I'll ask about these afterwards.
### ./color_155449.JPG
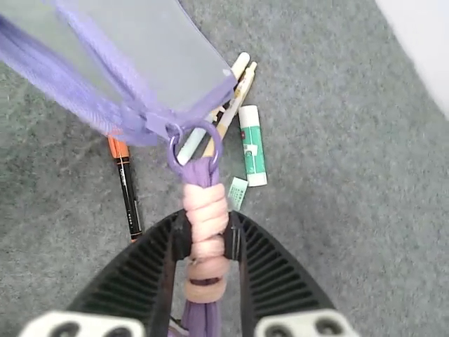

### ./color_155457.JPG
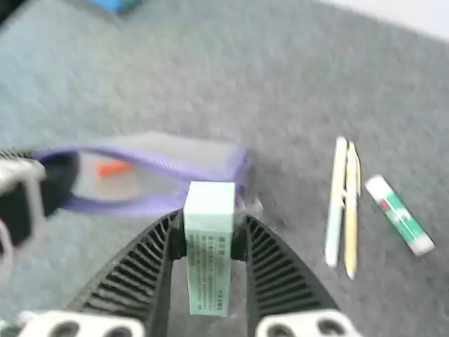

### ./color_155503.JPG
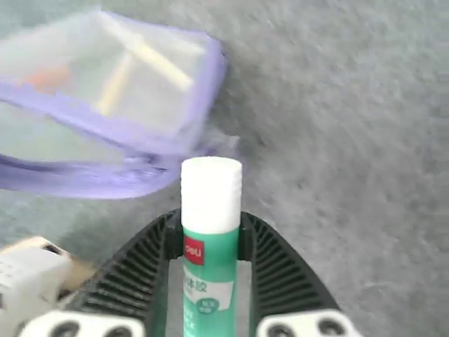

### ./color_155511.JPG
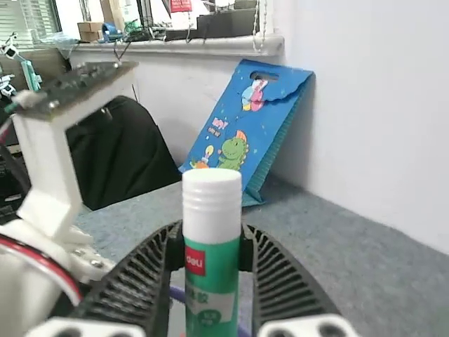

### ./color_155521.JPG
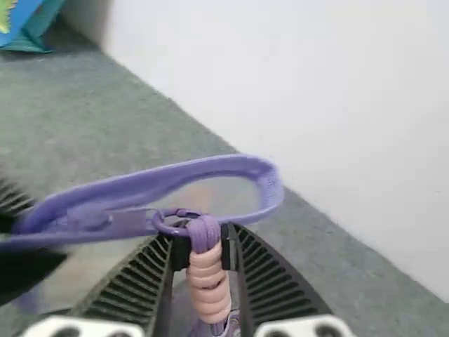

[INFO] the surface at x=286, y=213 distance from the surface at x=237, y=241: 35.7 centimeters
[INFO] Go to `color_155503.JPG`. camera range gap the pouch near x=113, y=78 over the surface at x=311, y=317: 23.0 centimeters
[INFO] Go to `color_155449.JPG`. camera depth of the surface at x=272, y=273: 9.6 centimeters
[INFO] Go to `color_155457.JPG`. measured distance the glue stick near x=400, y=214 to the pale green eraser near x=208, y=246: 26.0 centimeters
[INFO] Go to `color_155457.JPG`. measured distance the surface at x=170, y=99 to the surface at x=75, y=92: 15.2 centimeters
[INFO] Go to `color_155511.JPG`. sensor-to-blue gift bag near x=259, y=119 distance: 56.7 centimeters
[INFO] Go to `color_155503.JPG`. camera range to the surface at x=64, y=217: 30.3 centimeters
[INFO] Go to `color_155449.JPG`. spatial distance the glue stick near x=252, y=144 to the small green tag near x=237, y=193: 5.2 centimeters
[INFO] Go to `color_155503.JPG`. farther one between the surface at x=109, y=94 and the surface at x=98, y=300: the surface at x=109, y=94
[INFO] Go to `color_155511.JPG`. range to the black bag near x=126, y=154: 88.3 centimeters
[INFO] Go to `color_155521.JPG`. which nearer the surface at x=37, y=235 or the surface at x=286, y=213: the surface at x=37, y=235
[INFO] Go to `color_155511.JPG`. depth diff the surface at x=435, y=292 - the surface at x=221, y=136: -26.8 centimeters
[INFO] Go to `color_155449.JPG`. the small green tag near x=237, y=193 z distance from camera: 32.1 centimeters
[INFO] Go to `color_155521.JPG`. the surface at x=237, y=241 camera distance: 11.3 centimeters
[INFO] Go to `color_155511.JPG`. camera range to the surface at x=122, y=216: 54.2 centimeters
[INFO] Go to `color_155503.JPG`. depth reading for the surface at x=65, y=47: 31.1 centimeters
